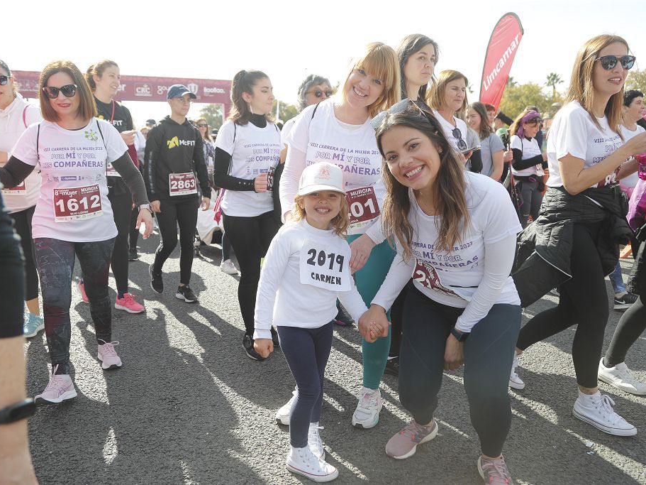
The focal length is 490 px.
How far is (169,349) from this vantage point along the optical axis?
13.3ft

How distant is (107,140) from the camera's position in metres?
3.41

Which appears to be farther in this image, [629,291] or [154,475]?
[629,291]

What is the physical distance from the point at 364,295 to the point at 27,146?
93.9 inches

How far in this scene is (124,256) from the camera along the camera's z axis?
4.60m

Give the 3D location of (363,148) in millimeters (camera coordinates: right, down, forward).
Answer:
(242, -563, 2954)

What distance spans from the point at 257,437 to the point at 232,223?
1.70m

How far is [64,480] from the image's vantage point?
94.4 inches

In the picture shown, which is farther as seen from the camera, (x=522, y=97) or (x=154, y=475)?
(x=522, y=97)

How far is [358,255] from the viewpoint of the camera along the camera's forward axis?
8.98 feet

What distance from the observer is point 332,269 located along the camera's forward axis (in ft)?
8.44

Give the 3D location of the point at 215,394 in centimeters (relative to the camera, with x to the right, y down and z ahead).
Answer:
(-73, 103, 331)

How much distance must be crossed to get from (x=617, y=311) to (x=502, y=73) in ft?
21.8

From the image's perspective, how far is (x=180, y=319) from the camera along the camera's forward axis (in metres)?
4.79

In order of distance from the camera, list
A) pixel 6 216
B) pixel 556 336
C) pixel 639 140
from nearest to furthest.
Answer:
pixel 6 216, pixel 639 140, pixel 556 336

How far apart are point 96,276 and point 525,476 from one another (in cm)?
293

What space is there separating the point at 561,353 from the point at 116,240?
158 inches

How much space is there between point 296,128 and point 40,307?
374 centimetres

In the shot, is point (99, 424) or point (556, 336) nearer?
point (99, 424)

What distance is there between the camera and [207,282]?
6.14 m

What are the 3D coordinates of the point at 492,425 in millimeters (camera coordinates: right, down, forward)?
(785, 849, 2299)

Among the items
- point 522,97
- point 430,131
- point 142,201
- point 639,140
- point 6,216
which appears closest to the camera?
point 6,216

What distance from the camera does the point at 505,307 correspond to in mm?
2430
